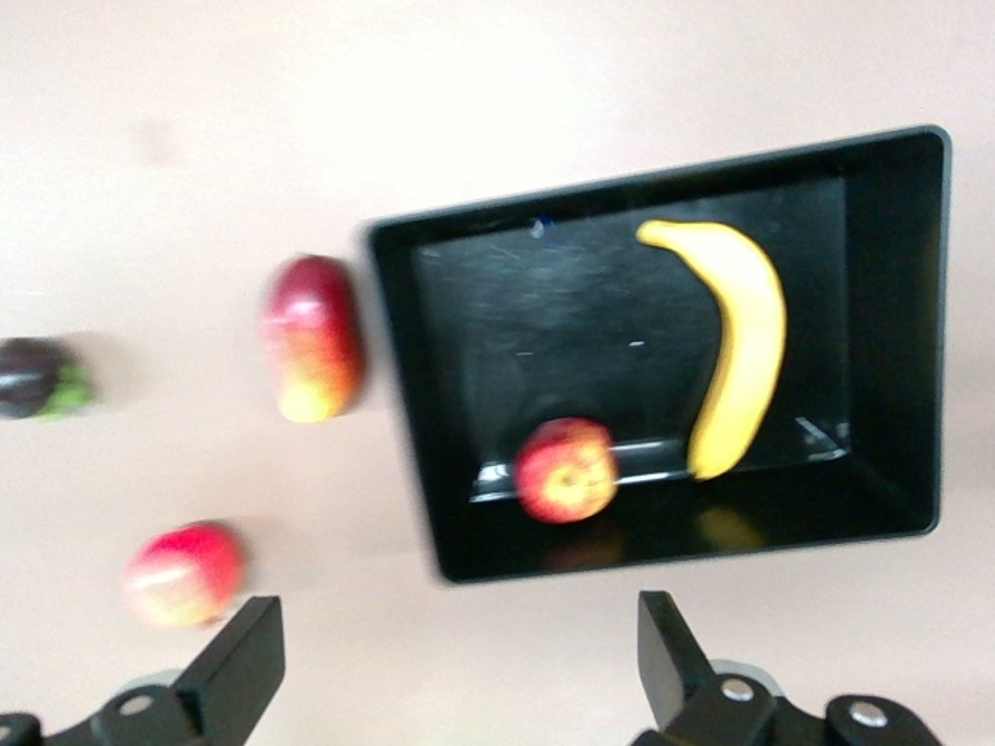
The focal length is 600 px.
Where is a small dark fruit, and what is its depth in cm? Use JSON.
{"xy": [34, 378], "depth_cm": 44.4}
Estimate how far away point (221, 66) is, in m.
0.411
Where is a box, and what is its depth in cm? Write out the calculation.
Pixel: (894, 311)
Edge pixels: (404, 415), (942, 327)
Apparent size = sqrt((942 - 404)^2 + (415 - 327)^2) = 545 px
Actual size ≈ 32.4 cm
Depth = focal length * actual size / apparent size = 600 * 32.4 / 545 = 35.7 cm
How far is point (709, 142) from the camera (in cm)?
40.5
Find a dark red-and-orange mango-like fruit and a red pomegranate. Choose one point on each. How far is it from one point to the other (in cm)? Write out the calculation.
Dark red-and-orange mango-like fruit: pixel (314, 341), depth ≈ 40.6 cm
Red pomegranate: pixel (184, 574), depth ≈ 46.4 cm
Offset in the image plane ≈ 21.4 cm
Depth offset = 46.4 - 40.6 = 5.8 cm
Straight-line distance = sqrt(offset in the image plane^2 + depth offset^2) = sqrt(21.4^2 + 5.8^2) = 22.2 cm
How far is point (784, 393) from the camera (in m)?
0.451
